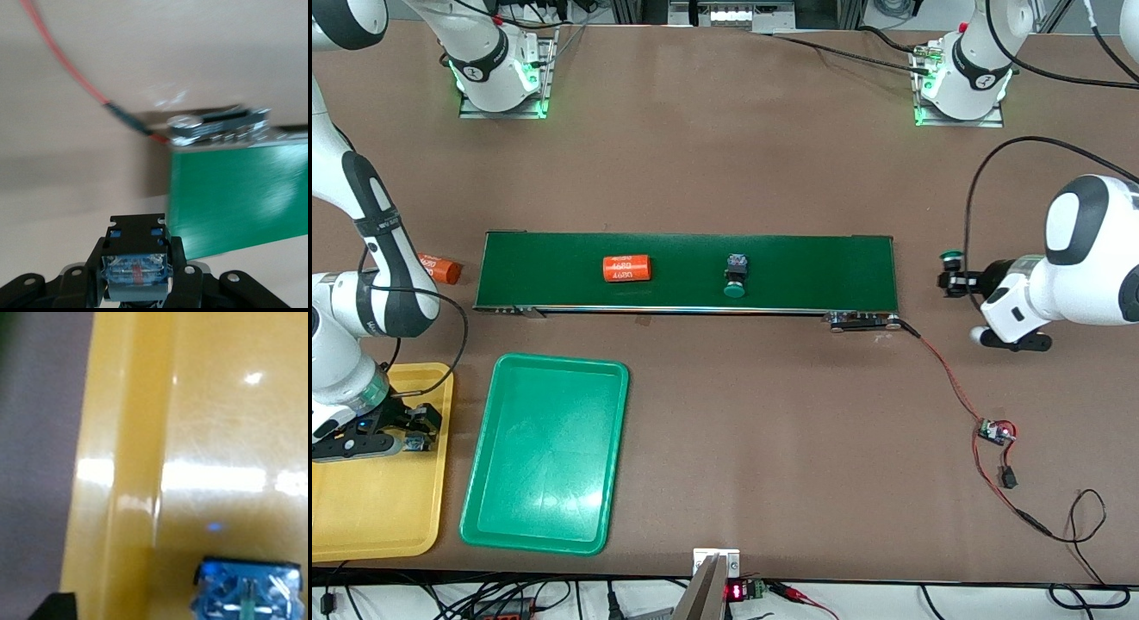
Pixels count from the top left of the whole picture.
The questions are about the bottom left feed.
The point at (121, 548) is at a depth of 7.4 inches.
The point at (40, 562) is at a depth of 8.3 inches.
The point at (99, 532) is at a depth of 7.2 inches.
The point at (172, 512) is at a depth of 8.1 inches.
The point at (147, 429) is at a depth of 7.8 inches.
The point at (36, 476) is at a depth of 8.5 inches.
